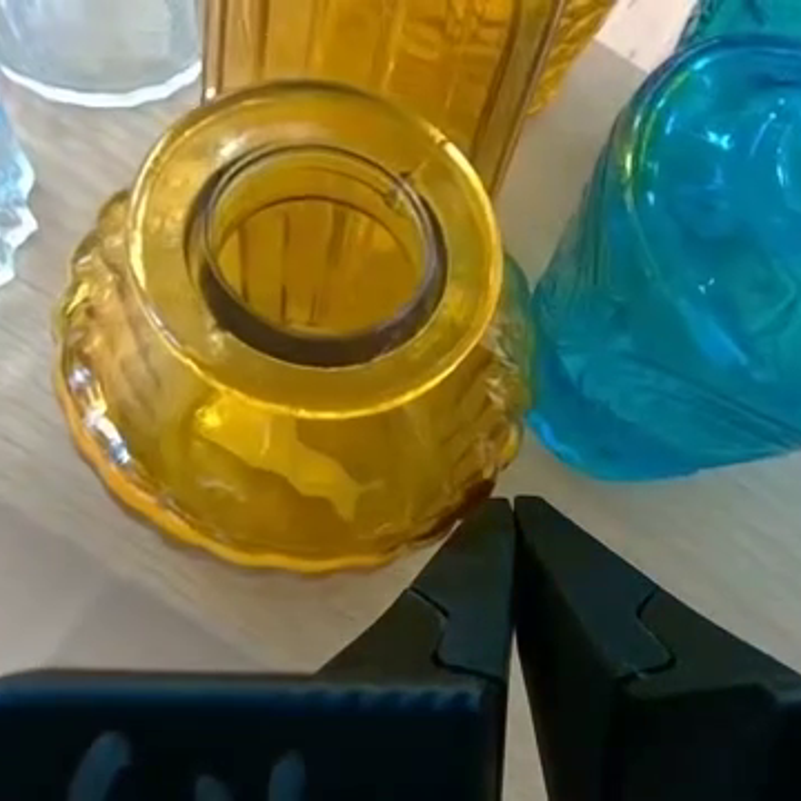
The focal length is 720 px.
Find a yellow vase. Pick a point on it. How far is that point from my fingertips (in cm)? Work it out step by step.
Where the fingertips would meet: at (518, 532), depth ~ 11.0 cm
Yellow vase: at (292, 330), depth ~ 8.6 cm
Ahead = object depth - fingertip depth = 8.6 - 11.0 = -2.4 cm
Right of the fingertips ~ -2.9 cm
Down from the fingertips ~ -2.8 cm
Total distance = sqrt(ahead**2 + right**2 + down**2) = sqrt((-2.4)**2 + (-2.9)**2 + (-2.8)**2) = 4.7 cm
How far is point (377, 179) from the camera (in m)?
0.093
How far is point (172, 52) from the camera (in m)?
0.183
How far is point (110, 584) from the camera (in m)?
0.183
